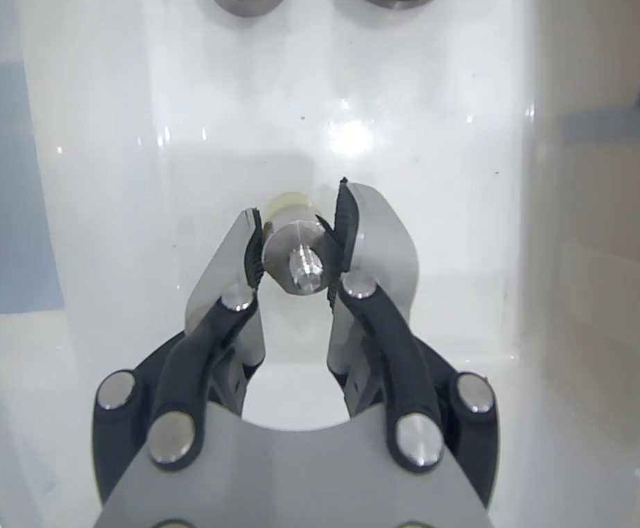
the surface at column 133, row 379 camera depth: 0.075 meters
the surface at column 145, row 294 → the surface at column 518, row 184 length: 0.192 meters
the surface at column 133, row 379 distance from the surface at column 130, row 290: 0.112 meters
camera depth of the surface at column 518, row 184: 0.152 meters
camera-to-surface at column 618, row 357 distance: 0.126 meters
camera proximity the surface at column 380, row 300 vs the surface at column 145, row 294: the surface at column 380, row 300
the surface at column 353, row 77 depth: 0.137 meters
camera range to the surface at column 130, row 290: 0.170 meters
